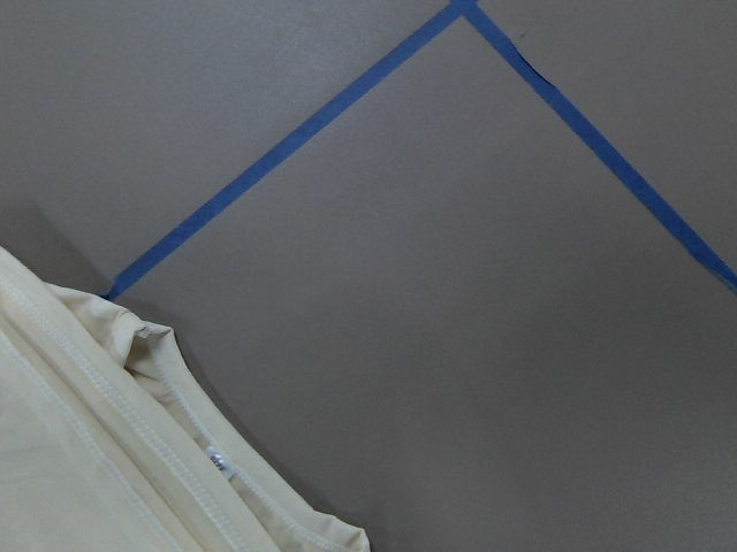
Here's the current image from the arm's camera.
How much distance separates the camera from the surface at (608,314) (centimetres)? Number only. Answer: 27.7
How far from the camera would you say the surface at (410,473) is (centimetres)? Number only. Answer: 27.6
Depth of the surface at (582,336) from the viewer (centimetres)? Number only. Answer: 27.7
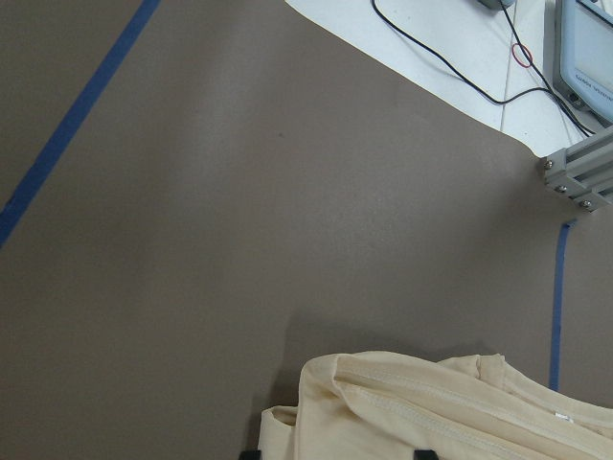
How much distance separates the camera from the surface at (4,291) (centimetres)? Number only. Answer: 22.8
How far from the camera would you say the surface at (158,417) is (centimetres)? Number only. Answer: 23.8
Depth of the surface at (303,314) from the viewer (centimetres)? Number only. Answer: 29.1
